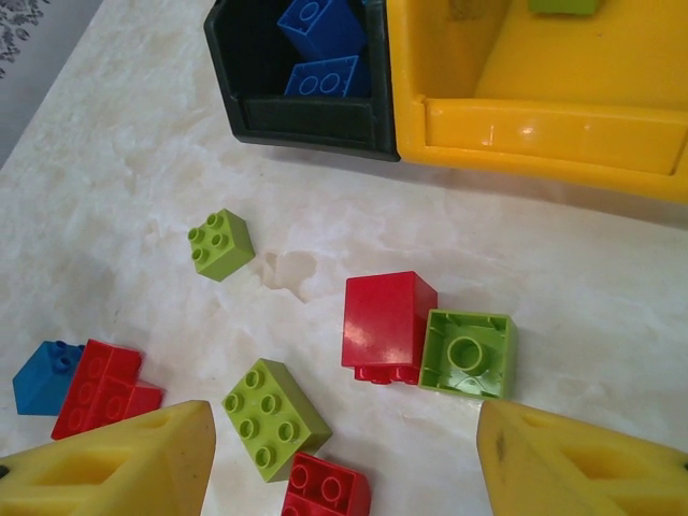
Prompt: From the camera's view, is the red brick near (387, 323) positioned to the right of the gripper?
Response: Yes.

Prompt: Which way in the image, up or down, should the robot move the red brick near (387, 323) to put it at the lime six-stud brick near (274, 417)?
Response: down

Prompt: Which sideways direction is toward the lime six-stud brick near (274, 417) for the gripper, left or right?
Response: left

Prompt: In the picture, do the jaws of the gripper sit to the left or to the right of the upturned lime brick near (468, 353)?
Response: left

